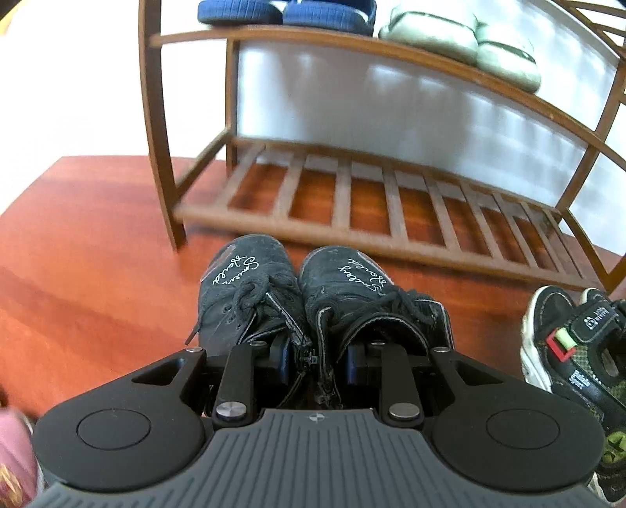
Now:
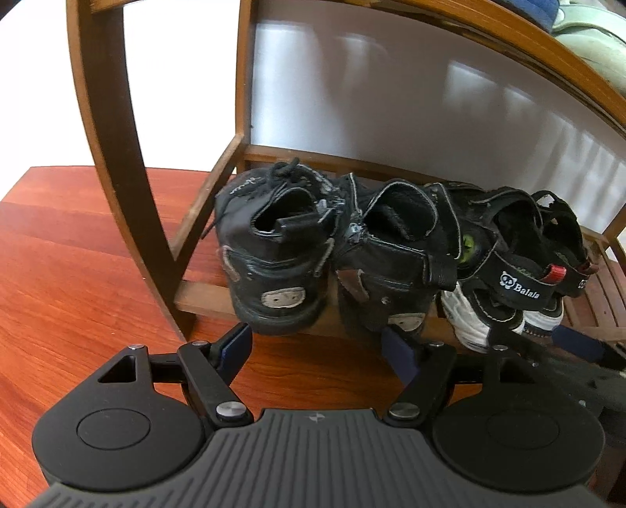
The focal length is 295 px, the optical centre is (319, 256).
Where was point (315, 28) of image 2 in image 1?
[277, 52]
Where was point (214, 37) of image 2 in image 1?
[212, 60]
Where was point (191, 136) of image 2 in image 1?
[195, 130]
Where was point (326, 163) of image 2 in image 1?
[288, 146]
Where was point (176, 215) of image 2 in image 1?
hidden
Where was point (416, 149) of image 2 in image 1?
[355, 134]
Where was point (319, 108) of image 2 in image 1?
[283, 108]
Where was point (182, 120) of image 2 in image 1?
[189, 118]
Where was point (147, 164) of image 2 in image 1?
hidden
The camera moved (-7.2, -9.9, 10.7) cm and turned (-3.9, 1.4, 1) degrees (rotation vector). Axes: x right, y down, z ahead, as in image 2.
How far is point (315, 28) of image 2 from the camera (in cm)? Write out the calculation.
Match in image 1: (277, 52)
Lens distortion: too large to triangulate
Depth ≈ 22.9 cm
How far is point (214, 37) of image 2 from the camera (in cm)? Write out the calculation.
Match in image 1: (212, 60)
Lens distortion: too large to triangulate
Depth ≈ 23.7 cm
